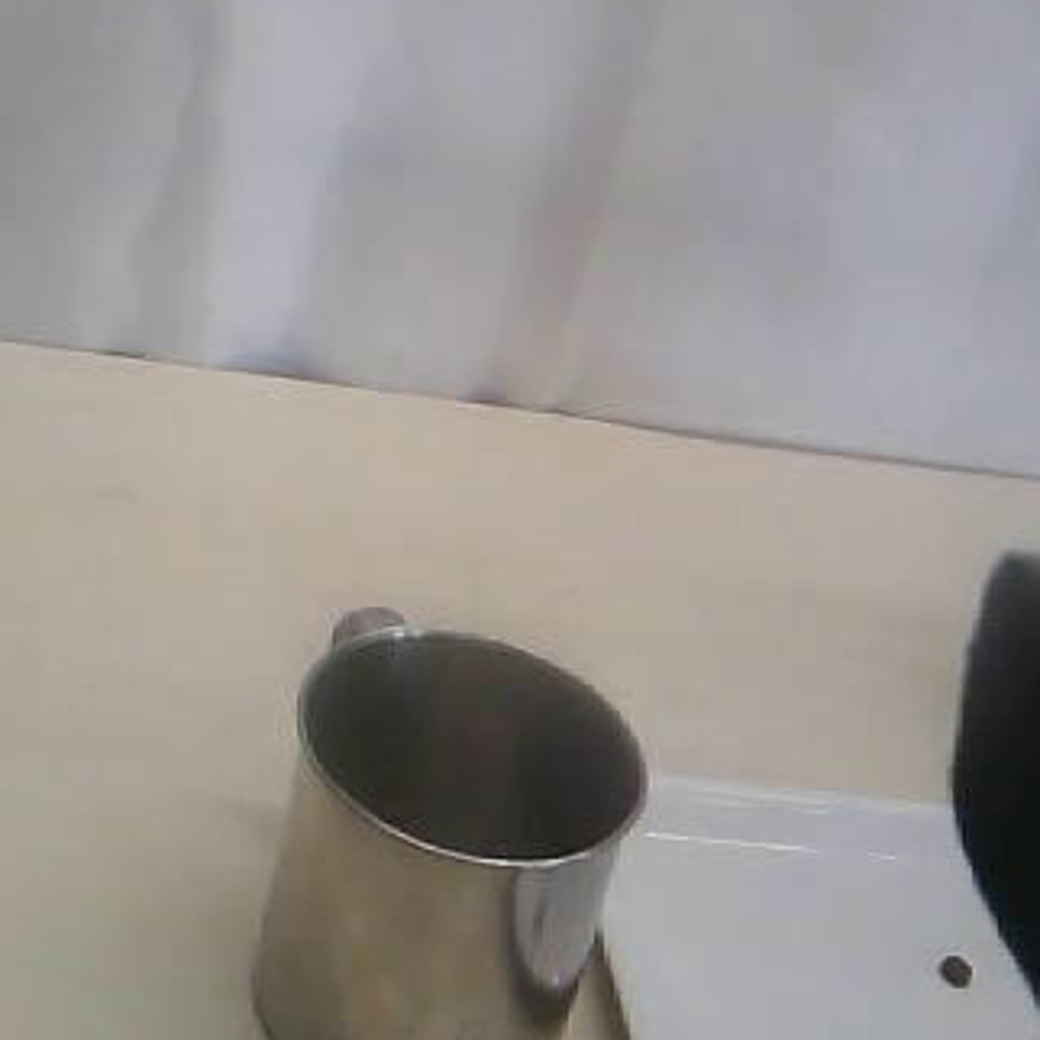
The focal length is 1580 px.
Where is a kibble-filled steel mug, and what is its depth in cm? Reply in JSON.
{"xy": [473, 786], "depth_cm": 40.8}
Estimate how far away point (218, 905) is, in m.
0.412
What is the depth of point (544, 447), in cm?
70.8
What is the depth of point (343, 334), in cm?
71.3
